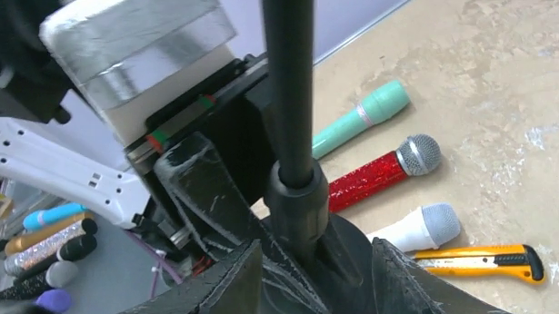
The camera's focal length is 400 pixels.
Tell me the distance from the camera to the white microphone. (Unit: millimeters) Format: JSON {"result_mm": 419}
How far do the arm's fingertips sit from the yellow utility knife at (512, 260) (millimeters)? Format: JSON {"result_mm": 313}
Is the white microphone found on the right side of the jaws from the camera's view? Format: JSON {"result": true}
